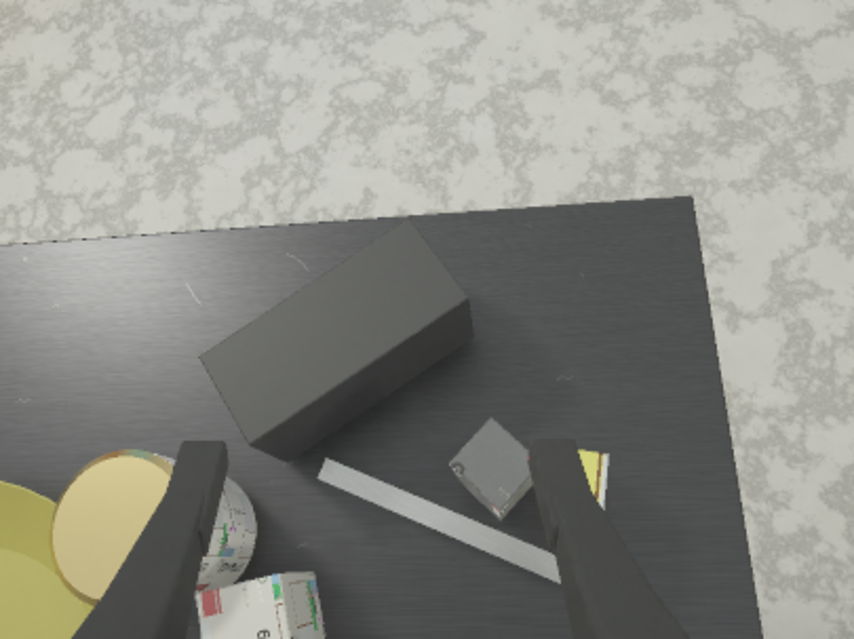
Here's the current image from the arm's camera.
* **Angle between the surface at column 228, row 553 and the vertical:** 0°
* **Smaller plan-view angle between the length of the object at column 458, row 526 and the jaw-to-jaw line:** 23°
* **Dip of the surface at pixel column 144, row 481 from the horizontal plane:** 0°
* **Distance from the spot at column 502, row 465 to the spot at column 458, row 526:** 92 millimeters
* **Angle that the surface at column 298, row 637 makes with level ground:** 89°
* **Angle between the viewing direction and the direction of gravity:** 17°
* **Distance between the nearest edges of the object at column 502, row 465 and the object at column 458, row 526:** 6 millimeters
